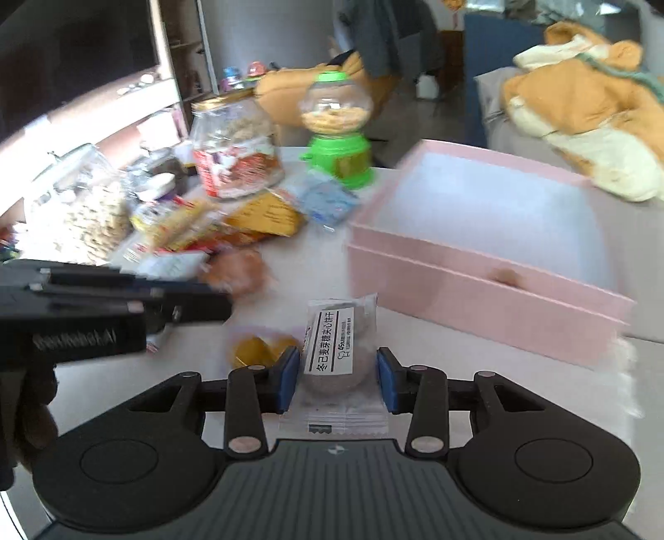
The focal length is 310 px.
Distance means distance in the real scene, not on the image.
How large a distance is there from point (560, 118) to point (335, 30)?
473.8 centimetres

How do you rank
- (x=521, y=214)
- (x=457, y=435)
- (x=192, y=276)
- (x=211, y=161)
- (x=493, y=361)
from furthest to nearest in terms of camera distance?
(x=211, y=161), (x=521, y=214), (x=192, y=276), (x=493, y=361), (x=457, y=435)

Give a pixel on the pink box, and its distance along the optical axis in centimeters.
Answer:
(490, 290), 17.4 centimeters

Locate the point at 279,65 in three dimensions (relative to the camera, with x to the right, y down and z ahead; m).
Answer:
(-0.692, -2.640, 3.084)

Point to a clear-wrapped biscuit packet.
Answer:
(338, 353)

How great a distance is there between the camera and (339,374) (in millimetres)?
124

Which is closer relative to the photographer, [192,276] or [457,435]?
[457,435]

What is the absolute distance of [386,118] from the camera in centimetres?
258.4

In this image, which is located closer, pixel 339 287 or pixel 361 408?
pixel 361 408

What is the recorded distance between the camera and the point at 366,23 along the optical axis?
38.20 inches

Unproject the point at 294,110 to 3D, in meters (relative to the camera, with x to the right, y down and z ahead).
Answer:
(-0.222, -0.909, 1.467)

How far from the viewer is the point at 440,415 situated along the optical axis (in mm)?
66

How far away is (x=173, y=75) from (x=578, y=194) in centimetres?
252.3

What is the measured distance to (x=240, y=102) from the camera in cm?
33.6

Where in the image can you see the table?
(477, 365)

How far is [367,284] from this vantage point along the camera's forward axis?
227mm

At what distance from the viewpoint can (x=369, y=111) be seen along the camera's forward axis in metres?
0.34

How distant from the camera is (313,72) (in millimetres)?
1318

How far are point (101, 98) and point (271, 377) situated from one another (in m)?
2.31

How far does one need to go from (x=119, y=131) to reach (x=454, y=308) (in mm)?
2306
